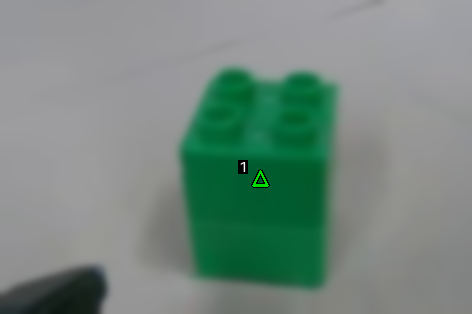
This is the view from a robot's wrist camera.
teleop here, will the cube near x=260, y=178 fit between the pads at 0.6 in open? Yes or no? No
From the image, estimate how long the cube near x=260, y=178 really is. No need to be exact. About 2 in
